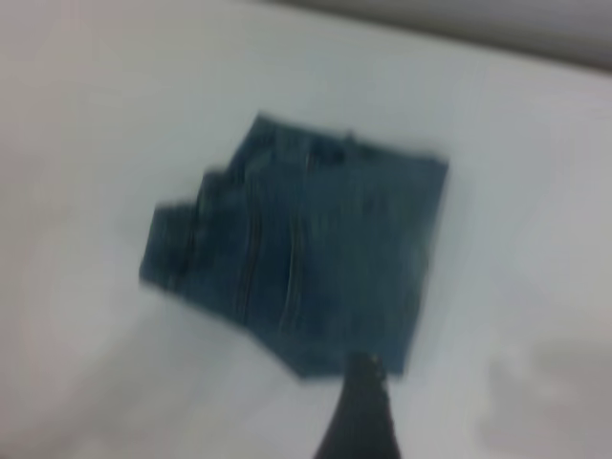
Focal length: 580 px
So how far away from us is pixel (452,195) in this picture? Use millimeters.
554 mm
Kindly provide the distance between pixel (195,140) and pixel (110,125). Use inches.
4.3 in
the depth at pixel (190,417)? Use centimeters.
57.9 cm
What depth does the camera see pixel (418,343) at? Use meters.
0.534 m
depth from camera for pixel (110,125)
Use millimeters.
667 mm
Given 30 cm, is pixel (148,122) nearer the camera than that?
no
